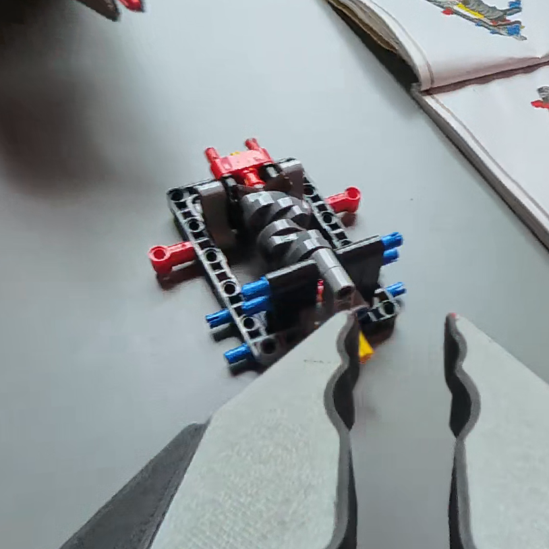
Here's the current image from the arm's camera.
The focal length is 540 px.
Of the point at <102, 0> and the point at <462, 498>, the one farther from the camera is the point at <102, 0>.
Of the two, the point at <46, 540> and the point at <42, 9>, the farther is the point at <42, 9>.
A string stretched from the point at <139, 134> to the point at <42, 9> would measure 104 millimeters.
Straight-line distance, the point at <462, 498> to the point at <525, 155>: 228 millimeters.
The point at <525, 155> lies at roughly 258 millimeters from the camera.
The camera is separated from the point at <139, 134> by 274 millimeters.
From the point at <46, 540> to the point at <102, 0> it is 179 millimeters.
